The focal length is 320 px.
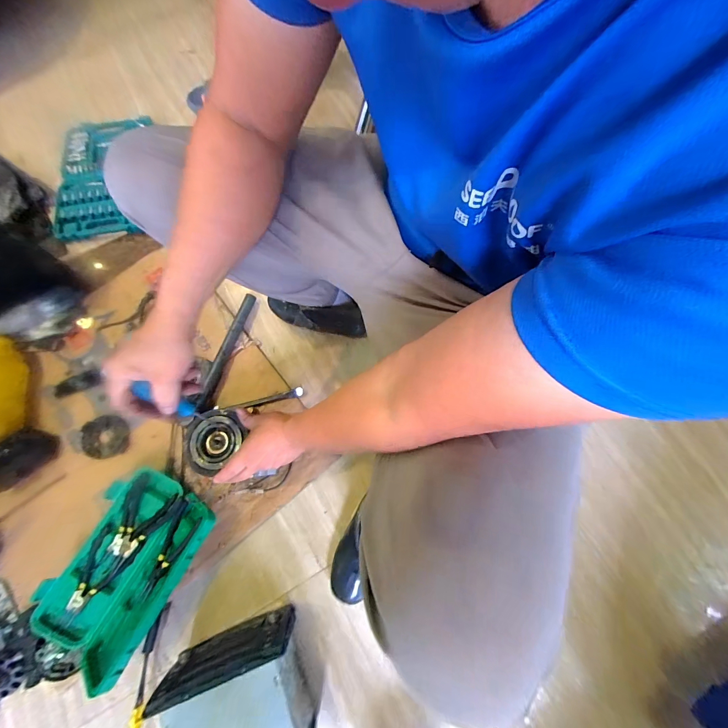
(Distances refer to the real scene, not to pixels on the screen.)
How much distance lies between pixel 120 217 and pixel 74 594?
900 millimetres

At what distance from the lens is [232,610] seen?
60.5 cm

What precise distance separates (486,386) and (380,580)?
5.84 inches

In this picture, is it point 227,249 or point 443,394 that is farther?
point 227,249

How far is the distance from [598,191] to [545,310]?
4.9 centimetres

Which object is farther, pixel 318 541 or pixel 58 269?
pixel 58 269

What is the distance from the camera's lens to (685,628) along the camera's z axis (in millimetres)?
621

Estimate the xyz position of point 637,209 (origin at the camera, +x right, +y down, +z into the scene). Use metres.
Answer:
(0.094, -0.053, 0.111)

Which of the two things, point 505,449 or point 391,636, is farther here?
point 505,449

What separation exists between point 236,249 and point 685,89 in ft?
1.257

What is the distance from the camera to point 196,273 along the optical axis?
36.4 cm

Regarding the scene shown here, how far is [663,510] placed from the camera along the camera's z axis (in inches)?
27.15

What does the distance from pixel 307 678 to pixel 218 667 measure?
17.7 centimetres

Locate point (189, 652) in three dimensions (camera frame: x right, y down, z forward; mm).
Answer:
(-300, 496, 556)

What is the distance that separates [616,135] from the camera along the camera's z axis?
11.0 cm

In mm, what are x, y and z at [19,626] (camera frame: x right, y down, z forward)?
(-610, 465, 574)

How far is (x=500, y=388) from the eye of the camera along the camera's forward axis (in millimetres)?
182

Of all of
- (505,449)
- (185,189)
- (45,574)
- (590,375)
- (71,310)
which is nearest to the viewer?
(590,375)

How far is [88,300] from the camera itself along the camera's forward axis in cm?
81.5

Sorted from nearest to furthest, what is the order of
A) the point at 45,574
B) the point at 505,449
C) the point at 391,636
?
the point at 391,636 → the point at 505,449 → the point at 45,574

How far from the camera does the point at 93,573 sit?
58.2cm

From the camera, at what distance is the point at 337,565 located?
60.4cm

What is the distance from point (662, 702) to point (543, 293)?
0.886m
